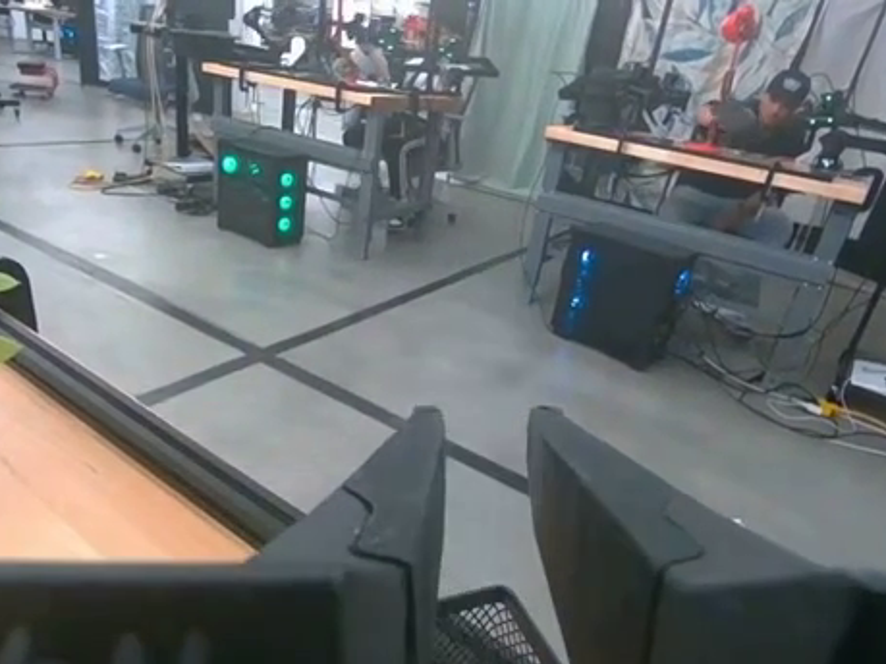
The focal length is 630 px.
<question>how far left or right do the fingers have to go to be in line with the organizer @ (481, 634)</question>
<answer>0.007 m right, roughly.</answer>
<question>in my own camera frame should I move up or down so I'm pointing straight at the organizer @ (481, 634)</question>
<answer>The answer is down.</answer>
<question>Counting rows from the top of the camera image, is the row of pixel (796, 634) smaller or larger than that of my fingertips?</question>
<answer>The row number is larger for pixel (796, 634).</answer>
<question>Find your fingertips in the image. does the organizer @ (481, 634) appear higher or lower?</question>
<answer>In the image, the organizer @ (481, 634) appears lower than the fingertips.</answer>
